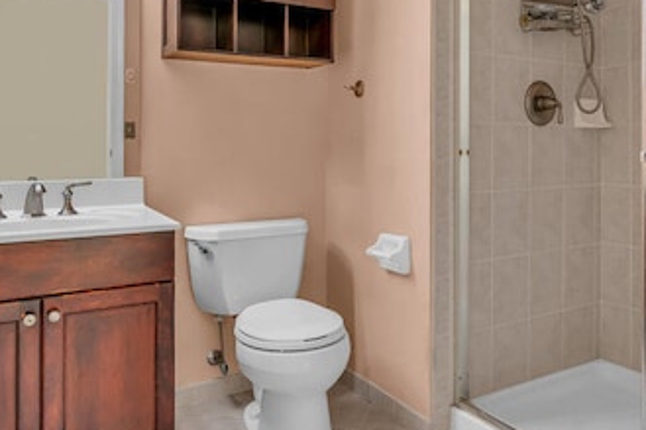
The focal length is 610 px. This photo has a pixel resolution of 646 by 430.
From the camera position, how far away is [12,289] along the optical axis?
5.91ft

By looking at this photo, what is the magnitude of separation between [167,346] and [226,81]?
3.60 feet

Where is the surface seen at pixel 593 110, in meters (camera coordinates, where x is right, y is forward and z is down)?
(1.17, 2.52, -0.45)

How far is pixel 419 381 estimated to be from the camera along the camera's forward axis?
234 centimetres

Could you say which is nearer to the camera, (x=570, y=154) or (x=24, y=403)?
(x=24, y=403)

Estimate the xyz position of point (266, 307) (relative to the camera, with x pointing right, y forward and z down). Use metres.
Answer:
(-0.19, 2.28, 0.32)

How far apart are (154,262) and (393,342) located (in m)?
1.00

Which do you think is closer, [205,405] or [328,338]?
[328,338]

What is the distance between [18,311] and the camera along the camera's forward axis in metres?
1.81

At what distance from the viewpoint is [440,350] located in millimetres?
2283

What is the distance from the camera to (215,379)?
8.74 feet

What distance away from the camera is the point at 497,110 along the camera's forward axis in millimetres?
2303

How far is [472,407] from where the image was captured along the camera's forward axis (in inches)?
90.0

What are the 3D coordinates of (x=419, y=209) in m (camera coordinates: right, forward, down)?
(0.36, 2.25, -0.03)

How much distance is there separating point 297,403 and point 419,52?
1.30m

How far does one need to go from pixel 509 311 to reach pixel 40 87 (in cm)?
195

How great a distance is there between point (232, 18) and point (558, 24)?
132 centimetres

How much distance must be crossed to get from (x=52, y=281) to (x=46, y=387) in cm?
30

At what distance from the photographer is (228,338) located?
2.66 meters

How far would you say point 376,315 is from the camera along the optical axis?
2.56m
